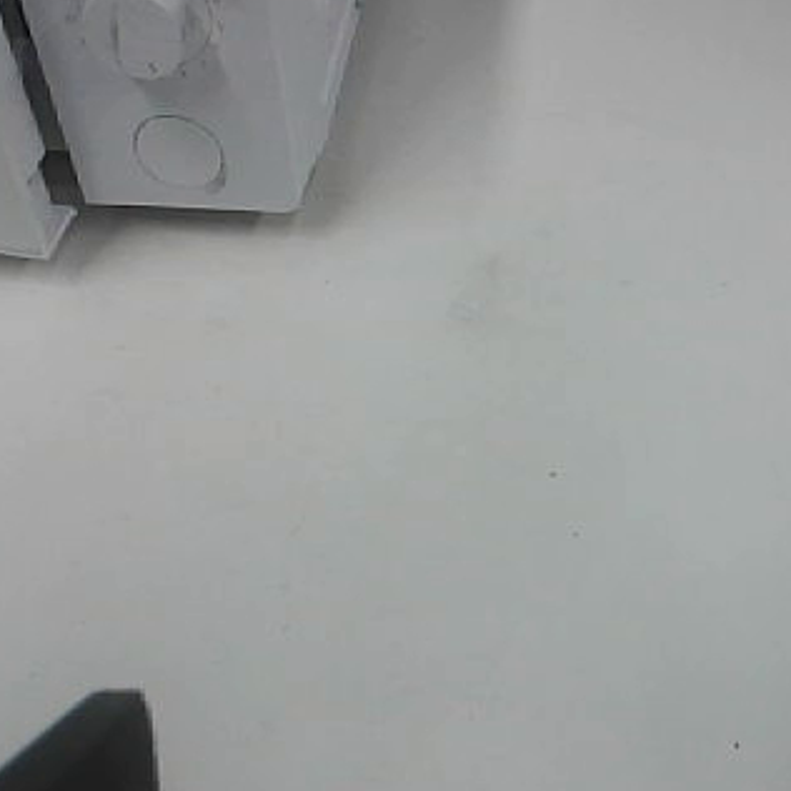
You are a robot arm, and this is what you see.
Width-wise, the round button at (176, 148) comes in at 3.4 cm.
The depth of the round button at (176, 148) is 49.5 cm.
